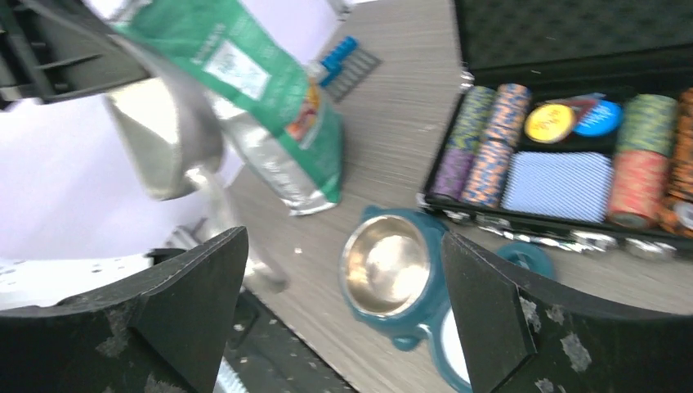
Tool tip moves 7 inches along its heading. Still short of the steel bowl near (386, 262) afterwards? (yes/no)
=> No
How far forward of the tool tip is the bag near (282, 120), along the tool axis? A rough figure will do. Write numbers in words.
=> Twelve inches
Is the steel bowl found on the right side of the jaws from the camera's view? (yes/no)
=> Yes
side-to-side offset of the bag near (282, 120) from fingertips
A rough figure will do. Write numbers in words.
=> Three inches left
